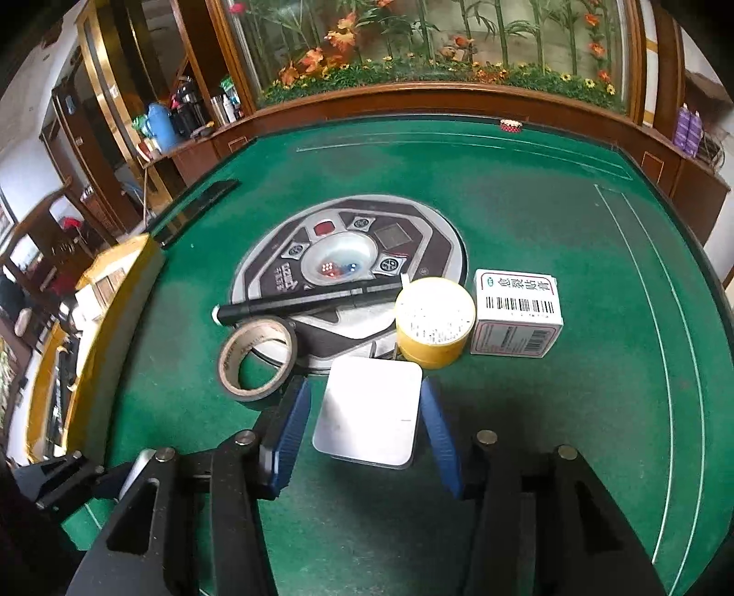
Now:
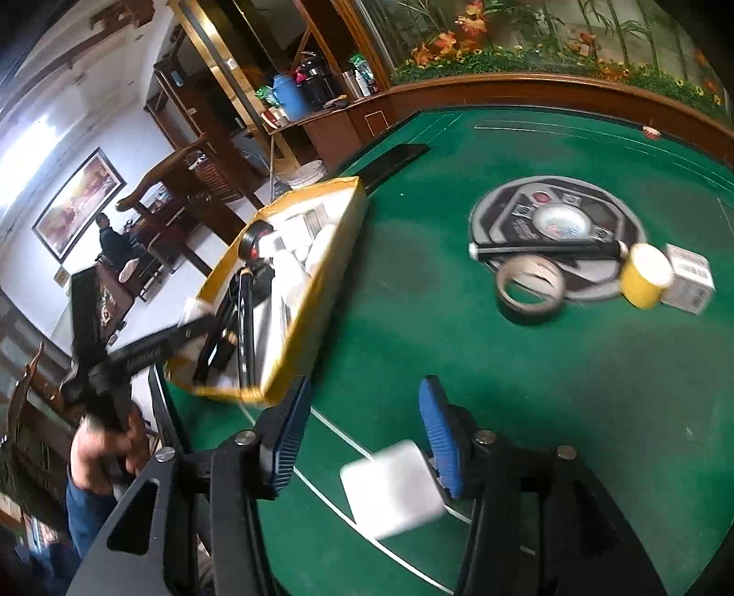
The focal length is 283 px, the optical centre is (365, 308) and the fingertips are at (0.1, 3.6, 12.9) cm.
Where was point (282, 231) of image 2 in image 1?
[80, 305]
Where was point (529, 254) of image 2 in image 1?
[265, 315]
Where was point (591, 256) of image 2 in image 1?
[355, 303]
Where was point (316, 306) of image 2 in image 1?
[92, 391]
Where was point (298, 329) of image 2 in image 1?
[75, 419]
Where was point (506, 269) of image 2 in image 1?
[232, 341]
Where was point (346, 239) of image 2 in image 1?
[123, 311]
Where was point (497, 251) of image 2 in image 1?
[239, 313]
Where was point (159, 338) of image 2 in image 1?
out of view
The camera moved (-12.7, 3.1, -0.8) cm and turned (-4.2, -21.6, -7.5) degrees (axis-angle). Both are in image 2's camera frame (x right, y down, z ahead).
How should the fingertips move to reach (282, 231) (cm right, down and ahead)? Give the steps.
Same point in image 1: (80, 305)
Lens distortion: too large to triangulate
Estimated depth ≈ 29.6 cm
Right of the camera ≈ -9.2 cm
Down from the camera ≈ -8.6 cm
Offset = (right, down, depth) − fingertips = (-9.2, -8.6, 29.6) − (0.1, 3.6, 12.9) = (-9.3, -12.2, 16.7) cm
Would closing now pinch that exact spot? no
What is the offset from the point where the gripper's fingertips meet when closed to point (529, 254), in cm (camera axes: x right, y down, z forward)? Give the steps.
Same point in image 1: (265, 315)
Lens distortion: too large to triangulate
Estimated depth ≈ 20.6 cm
Right of the camera ≈ 13.7 cm
Down from the camera ≈ -4.6 cm
Offset = (right, down, depth) − fingertips = (13.7, -4.6, 20.6) − (0.1, 3.6, 12.9) = (13.6, -8.2, 7.7) cm
Would closing now pinch that exact spot? no
